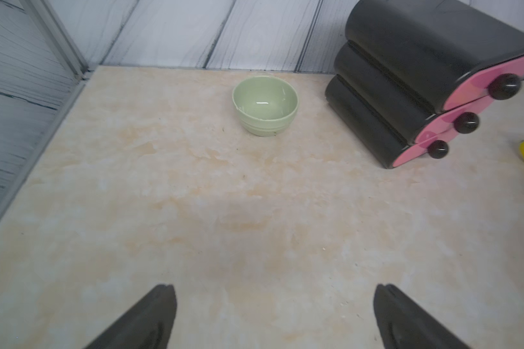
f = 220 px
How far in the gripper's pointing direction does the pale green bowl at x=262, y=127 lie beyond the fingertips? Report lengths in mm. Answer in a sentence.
The remaining forward travel before the fingers are even with the pale green bowl is 280 millimetres.

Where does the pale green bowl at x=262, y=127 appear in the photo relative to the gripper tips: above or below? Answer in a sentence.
The pale green bowl at x=262, y=127 appears above the gripper tips in the photo.

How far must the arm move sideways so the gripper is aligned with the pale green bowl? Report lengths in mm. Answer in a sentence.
The left-right offset of the pale green bowl with respect to the end effector is 6 millimetres left.

